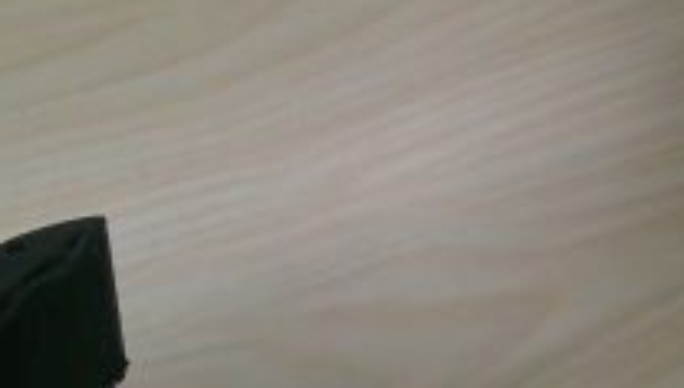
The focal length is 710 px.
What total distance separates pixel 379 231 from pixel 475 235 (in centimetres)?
2.9

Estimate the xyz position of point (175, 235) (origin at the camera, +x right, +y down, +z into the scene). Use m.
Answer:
(-0.047, 0.012, 0.206)

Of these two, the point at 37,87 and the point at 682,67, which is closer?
the point at 37,87

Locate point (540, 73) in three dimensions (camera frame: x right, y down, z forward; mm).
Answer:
(70, -42, 246)

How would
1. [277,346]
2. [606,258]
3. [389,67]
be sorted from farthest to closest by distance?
[389,67]
[606,258]
[277,346]

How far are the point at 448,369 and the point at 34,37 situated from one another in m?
0.166

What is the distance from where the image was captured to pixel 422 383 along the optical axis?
19.1 cm

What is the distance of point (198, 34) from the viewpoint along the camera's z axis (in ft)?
0.786

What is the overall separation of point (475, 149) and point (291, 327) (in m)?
0.083

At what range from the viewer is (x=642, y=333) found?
0.203m

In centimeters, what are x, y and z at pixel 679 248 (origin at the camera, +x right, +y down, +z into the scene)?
(10.7, 1.7, 21.8)

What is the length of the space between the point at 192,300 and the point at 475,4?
14.7cm

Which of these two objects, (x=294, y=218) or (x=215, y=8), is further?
(x=215, y=8)

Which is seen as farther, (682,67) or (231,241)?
(682,67)

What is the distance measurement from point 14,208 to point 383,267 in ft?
0.343

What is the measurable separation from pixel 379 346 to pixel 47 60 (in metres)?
0.136

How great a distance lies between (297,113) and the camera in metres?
0.229

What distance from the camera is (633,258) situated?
21.5 centimetres

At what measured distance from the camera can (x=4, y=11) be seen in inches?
9.38

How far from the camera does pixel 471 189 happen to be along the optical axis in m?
0.220

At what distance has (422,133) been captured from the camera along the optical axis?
8.95 inches

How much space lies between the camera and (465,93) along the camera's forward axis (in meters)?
0.238

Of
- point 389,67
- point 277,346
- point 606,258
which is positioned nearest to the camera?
point 277,346
